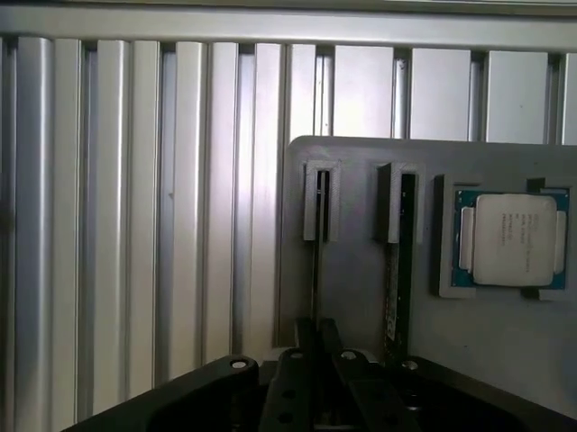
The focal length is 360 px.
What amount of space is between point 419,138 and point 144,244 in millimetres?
148

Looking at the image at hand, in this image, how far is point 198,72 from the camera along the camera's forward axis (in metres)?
0.18

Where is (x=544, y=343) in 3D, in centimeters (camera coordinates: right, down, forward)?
(12.8, 6.2, 17.5)

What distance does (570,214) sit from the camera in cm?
16.3

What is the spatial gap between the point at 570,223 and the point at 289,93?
0.482 ft

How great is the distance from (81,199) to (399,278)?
0.16m

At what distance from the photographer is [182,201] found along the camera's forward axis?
0.582ft

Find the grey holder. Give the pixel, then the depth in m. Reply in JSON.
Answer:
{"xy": [361, 296], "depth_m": 0.174}

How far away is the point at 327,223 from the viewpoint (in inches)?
6.07

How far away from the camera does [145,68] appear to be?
176 mm

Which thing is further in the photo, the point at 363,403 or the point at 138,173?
the point at 138,173

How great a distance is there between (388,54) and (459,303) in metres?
0.13

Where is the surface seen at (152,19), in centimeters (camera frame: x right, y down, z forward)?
(-6.8, -10.1, 17.6)

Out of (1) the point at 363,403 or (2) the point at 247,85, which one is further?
(2) the point at 247,85

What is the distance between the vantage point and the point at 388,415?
7.5 centimetres

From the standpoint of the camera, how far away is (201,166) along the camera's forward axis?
17.8cm

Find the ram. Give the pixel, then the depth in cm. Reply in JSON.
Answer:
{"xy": [396, 269], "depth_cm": 16.1}

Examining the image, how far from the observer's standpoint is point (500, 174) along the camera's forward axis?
17.3cm

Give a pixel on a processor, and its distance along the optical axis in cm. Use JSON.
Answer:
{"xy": [514, 238], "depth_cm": 16.1}
